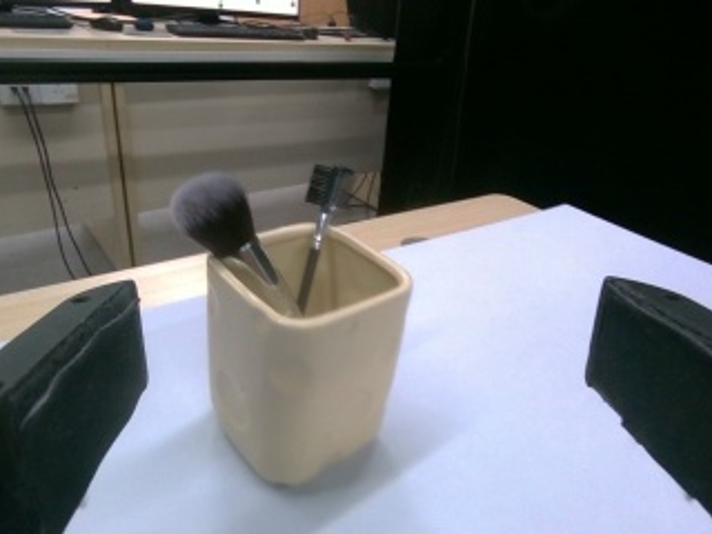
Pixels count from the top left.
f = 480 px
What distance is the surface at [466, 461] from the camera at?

28.0 centimetres.

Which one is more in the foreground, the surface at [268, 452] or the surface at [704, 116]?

The surface at [268, 452].

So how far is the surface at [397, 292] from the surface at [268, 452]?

10.0 centimetres.

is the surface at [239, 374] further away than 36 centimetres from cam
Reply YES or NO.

NO.

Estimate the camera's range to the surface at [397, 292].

22.3 centimetres.

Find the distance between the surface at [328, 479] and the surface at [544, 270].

33.8 centimetres.

